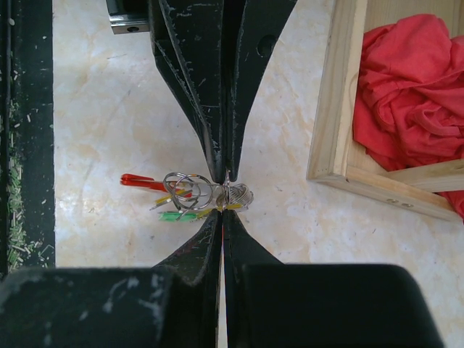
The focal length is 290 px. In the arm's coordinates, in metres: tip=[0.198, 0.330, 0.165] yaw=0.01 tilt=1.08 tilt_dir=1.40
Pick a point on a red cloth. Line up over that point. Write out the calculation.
Red cloth: at (408, 122)
Spot straight below the gripper: (178, 220)
Gap right in the picture ≈ 0.246 m
Gap up in the picture ≈ 0.114 m
Picture right, in the arm's axes = (cos(yaw), sin(yaw)) = (cos(0.01), sin(0.01)) = (1.000, 0.010)
Picture up, in the arm's axes = (-sin(yaw), cos(yaw)) = (-0.010, 1.000)
Move = gap right * picture right + gap up * picture up = 0.246 * (1.000, 0.010) + 0.114 * (-0.010, 1.000) = (0.245, 0.116) m
Target = tip + move = (0.198, 0.330) + (0.245, 0.116) = (0.443, 0.446) m
Distance to move = sqrt(0.245^2 + 0.116^2) = 0.271 m
Already lined up (within 0.02 m)? 0.271 >= 0.02, so no
